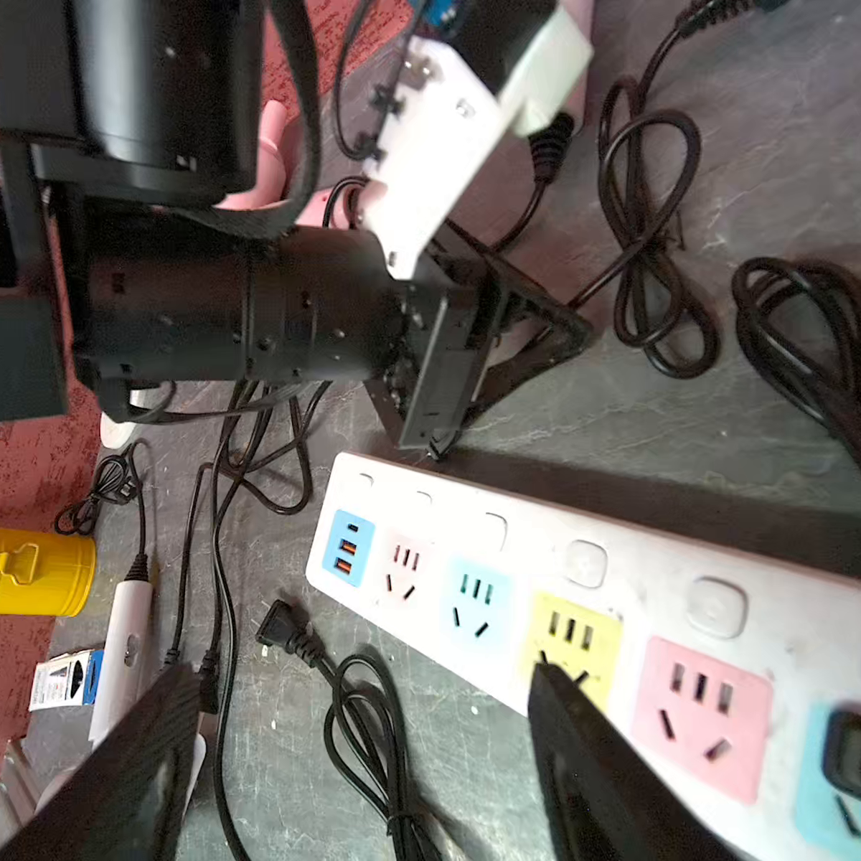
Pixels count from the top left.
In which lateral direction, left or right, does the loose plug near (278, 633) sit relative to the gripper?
Left

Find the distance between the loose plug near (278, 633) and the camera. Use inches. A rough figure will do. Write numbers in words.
Twelve inches

